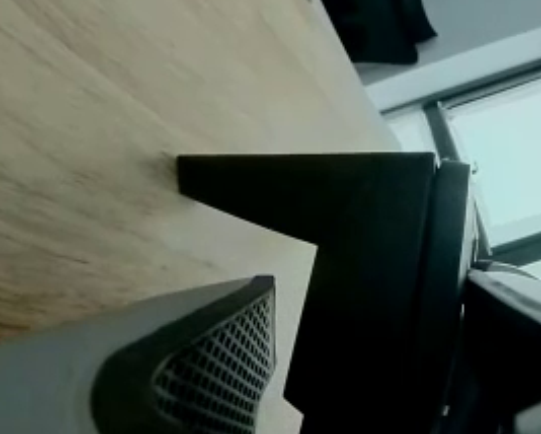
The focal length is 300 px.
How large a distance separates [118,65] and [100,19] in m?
0.019

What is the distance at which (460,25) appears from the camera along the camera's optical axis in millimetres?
1083

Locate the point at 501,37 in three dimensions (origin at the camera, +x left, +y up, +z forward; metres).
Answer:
(-1.029, 0.782, 0.959)

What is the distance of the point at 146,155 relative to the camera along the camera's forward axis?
11.4cm

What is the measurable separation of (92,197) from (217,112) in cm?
7.8

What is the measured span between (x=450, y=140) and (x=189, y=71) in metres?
1.525

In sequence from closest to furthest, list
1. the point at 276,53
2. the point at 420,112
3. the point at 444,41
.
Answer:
the point at 276,53, the point at 444,41, the point at 420,112

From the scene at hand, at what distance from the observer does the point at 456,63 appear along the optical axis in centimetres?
112.7

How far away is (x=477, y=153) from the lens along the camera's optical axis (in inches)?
50.09

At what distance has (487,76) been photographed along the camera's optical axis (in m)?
1.192

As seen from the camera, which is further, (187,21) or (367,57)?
(367,57)

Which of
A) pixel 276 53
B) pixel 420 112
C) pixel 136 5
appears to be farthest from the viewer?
pixel 420 112

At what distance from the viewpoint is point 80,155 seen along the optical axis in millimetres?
92

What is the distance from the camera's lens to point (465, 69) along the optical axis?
116.5 centimetres

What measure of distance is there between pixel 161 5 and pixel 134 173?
8.1cm

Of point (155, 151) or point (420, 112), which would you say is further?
point (420, 112)

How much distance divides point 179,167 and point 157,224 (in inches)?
0.89

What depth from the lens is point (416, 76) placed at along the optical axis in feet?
4.015

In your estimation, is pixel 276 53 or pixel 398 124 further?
pixel 398 124

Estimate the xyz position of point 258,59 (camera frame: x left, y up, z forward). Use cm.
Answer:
(1.3, 10.5, 19.5)

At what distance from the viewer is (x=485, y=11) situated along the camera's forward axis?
1.012m

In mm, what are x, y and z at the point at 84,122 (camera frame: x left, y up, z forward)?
(60, 26, 93)

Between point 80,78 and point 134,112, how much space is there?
2.3 centimetres
